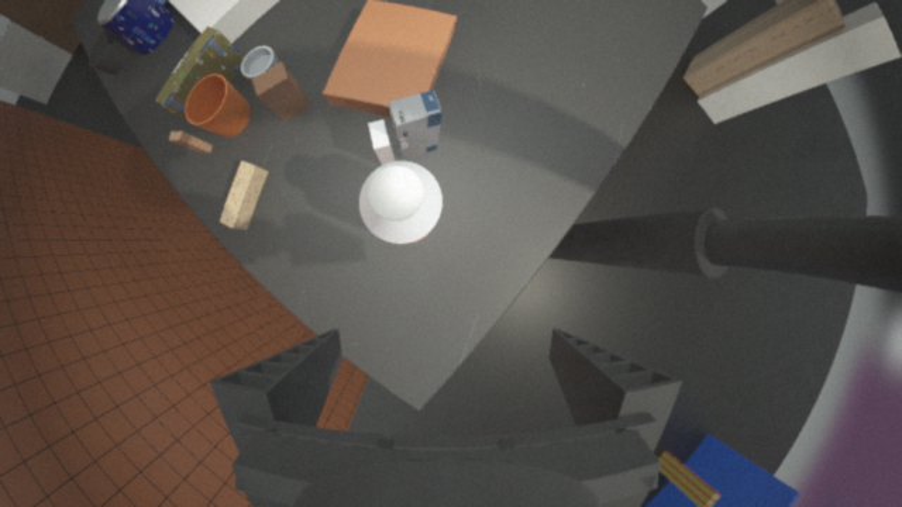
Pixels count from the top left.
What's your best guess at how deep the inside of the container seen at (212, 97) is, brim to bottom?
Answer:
0.051 meters
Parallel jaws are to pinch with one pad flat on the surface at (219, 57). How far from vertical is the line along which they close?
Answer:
90 degrees
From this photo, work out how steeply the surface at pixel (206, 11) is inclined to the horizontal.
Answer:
0 degrees
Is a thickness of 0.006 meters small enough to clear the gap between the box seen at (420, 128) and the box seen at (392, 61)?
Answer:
Yes
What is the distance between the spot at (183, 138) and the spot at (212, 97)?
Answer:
0.059 meters
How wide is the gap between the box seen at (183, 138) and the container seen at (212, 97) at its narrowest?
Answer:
0.012 meters
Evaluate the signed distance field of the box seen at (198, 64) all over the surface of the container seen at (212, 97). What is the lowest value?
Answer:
0.011 meters
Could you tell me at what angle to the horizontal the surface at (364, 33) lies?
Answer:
0 degrees
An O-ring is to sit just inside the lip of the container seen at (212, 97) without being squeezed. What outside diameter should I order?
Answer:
0.051 meters
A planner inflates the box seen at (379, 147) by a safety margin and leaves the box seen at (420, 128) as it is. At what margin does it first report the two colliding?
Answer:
0.006 meters
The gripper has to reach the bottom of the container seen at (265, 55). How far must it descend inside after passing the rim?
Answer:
0.015 meters
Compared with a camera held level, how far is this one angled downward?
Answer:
85 degrees
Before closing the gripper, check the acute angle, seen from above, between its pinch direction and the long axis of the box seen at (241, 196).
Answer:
69 degrees
